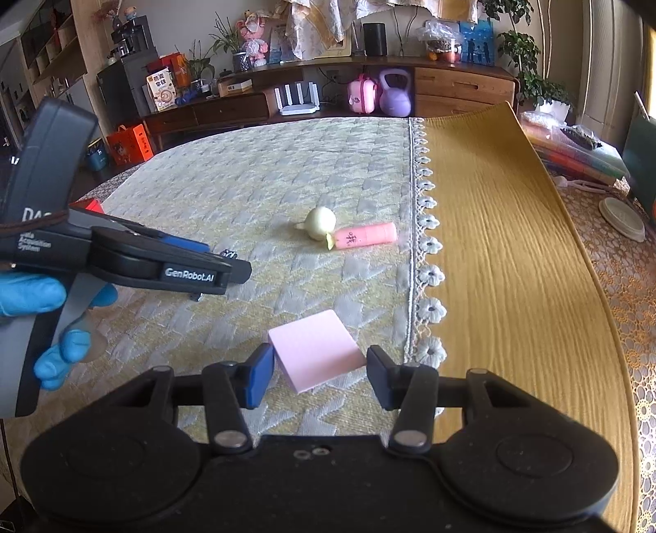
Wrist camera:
Comparing the point at 436,338 and the point at 157,119, the more distant object is the point at 157,119.
The point at 271,314 lies at roughly 8.7 inches from the camera.
Judging by eye, the point at 255,176 is 15.0 inches from the camera.
Measured from the camera, the point at 256,58 is 60.4 inches away.
From the viewpoint of this photo, the point at 546,87 is 36.2 inches away.
The estimated depth of the point at 511,51 from the camera is 38.7 inches.
